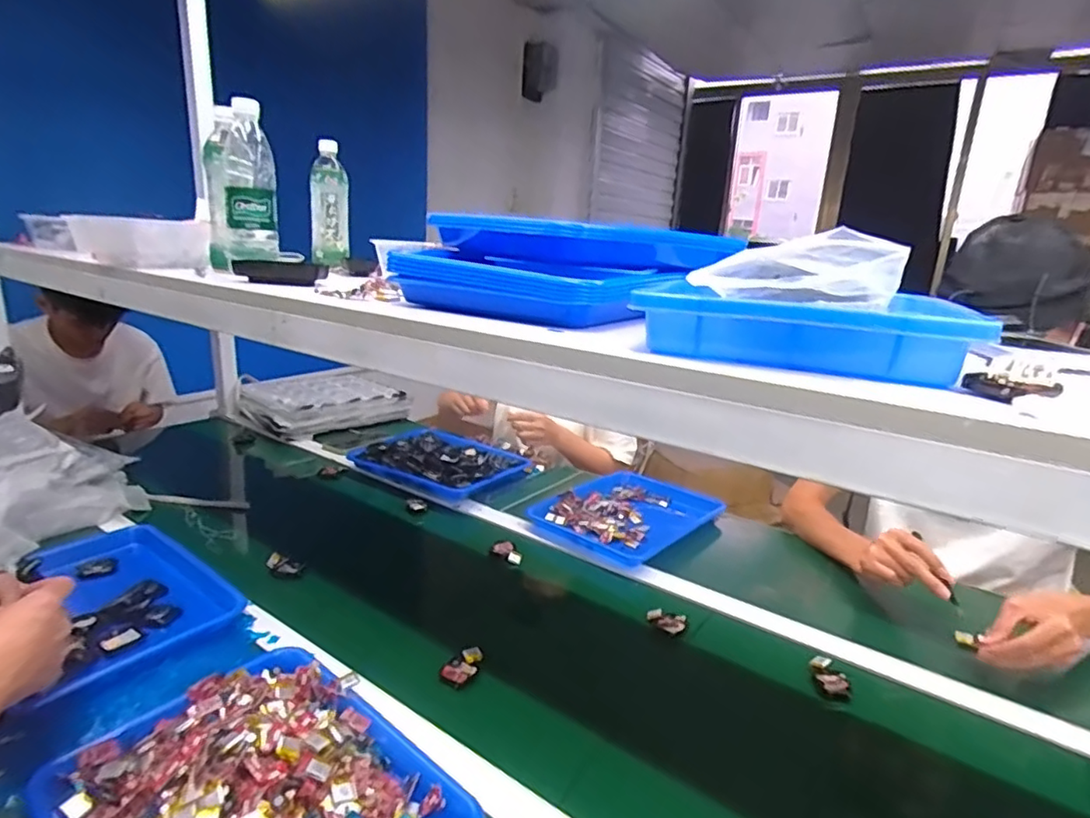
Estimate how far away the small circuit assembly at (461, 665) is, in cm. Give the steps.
Edge pixels: (443, 681), (482, 650)
Actual span ≈ 5.9 cm
Apparent span = √((482 − 443)² + (681 − 650)²) = 50 px
Focal length ≈ 600 px
Depth = focal length × actual span / apparent span = 600 × 5.9 / 50 = 70.8 cm
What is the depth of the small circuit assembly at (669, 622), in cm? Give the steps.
Edge pixels: (645, 617), (687, 628)
Actual span ≈ 5.8 cm
Apparent span = √((687 − 645)² + (628 − 617)²) = 43 px
Depth = focal length × actual span / apparent span = 600 × 5.8 / 43 = 80.9 cm
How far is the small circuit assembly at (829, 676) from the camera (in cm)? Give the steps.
Edge pixels: (810, 659), (849, 700)
Actual span ≈ 6.9 cm
Apparent span = √((849 − 810)² + (700 − 659)²) = 57 px
Depth = focal length × actual span / apparent span = 600 × 6.9 / 57 = 72.6 cm
